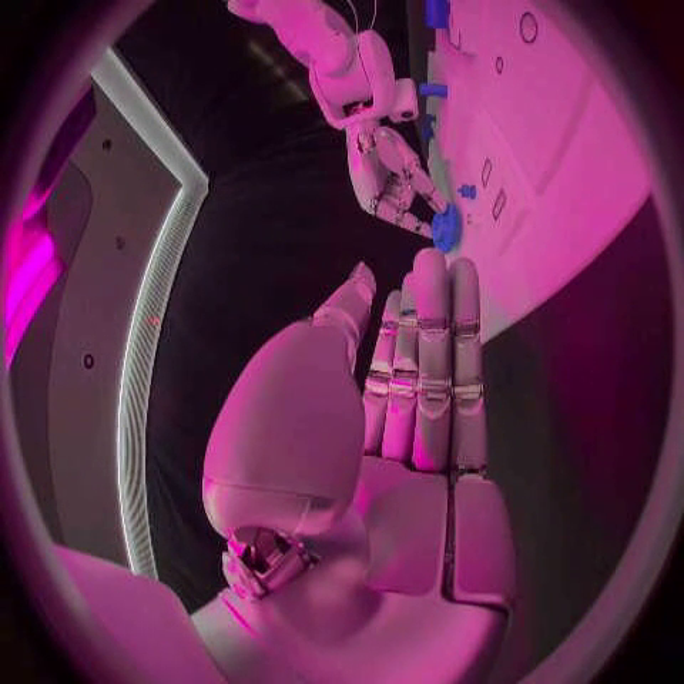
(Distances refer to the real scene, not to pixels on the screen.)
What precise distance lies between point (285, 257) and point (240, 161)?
1434 mm

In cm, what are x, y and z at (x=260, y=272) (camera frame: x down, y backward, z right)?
(-30.1, -96.5, -46.9)

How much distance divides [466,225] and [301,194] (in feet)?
3.70

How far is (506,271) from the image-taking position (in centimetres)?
13.1

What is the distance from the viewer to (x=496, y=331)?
15.6 cm

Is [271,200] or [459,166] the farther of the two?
[271,200]

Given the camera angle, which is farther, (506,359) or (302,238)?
(302,238)

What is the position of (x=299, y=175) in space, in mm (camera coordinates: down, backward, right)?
(-902, -1106, -314)

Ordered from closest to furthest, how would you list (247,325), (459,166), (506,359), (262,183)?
(506,359), (459,166), (247,325), (262,183)

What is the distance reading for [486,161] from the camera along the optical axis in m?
0.12

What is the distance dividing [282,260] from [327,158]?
2.318ft

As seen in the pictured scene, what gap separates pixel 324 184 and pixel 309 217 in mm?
229

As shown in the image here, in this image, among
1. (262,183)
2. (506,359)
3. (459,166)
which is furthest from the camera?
(262,183)

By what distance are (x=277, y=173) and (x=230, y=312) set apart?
0.93 meters

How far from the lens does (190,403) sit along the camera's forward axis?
2.891 feet

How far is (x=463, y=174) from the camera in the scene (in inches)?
7.32

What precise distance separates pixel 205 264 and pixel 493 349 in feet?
5.21

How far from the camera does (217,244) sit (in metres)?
1.16

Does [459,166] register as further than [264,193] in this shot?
No

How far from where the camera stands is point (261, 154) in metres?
1.36

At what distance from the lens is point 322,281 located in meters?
0.85

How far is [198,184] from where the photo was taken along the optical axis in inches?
58.08

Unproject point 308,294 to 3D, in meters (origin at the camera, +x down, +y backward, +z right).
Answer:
(-0.173, -0.855, -0.171)
